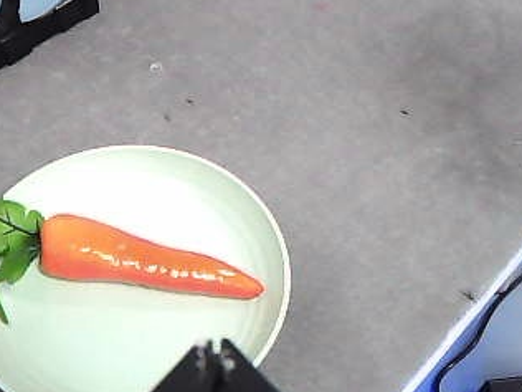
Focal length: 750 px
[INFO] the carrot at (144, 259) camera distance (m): 0.462
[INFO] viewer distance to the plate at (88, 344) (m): 0.451
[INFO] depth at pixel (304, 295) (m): 0.488
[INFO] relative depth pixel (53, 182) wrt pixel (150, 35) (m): -0.131
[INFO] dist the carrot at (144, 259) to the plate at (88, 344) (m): 0.062
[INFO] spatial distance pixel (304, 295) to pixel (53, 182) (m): 0.183
